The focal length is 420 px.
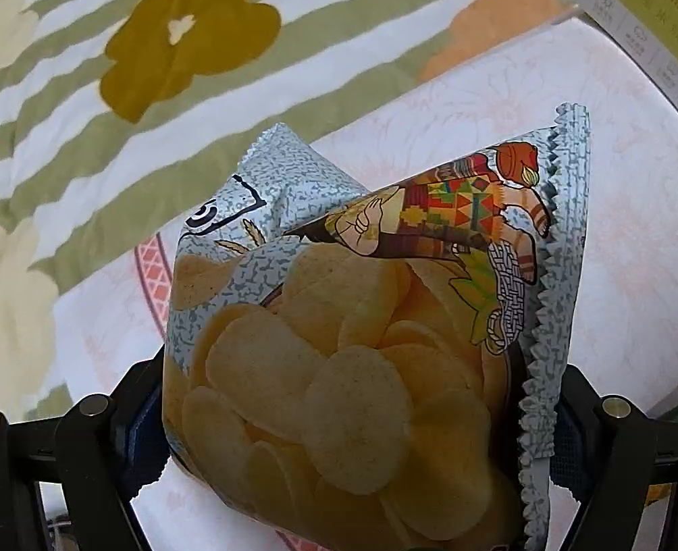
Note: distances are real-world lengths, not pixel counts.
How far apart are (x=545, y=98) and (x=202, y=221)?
21.0cm

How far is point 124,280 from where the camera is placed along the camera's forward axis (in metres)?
0.191

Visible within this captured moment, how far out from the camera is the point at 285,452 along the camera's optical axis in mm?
71

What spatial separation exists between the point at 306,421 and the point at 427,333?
0.027 m

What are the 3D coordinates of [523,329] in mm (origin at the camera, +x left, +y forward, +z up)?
(-35, 73, -11)

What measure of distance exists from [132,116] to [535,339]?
47.1cm

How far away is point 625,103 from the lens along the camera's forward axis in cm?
20.6

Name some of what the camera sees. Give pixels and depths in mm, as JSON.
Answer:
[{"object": "pink tablecloth", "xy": [661, 217], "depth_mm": 186}, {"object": "striped floral blanket", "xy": [121, 69], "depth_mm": 430}, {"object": "grey chip bag", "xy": [357, 339], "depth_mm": 74}]

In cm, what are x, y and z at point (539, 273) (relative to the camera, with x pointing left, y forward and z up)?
(-3.9, 7.5, 0.0)

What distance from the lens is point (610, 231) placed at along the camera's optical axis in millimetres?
186

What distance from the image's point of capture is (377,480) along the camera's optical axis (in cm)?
6.7

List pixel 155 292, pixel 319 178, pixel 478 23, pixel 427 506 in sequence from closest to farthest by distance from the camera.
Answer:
pixel 427 506
pixel 319 178
pixel 155 292
pixel 478 23

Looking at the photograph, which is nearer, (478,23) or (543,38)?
(543,38)

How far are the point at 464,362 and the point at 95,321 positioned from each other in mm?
183

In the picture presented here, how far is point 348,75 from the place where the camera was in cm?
42.3

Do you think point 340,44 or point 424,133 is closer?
point 424,133

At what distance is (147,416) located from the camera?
8.1cm

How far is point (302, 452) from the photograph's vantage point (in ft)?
0.232
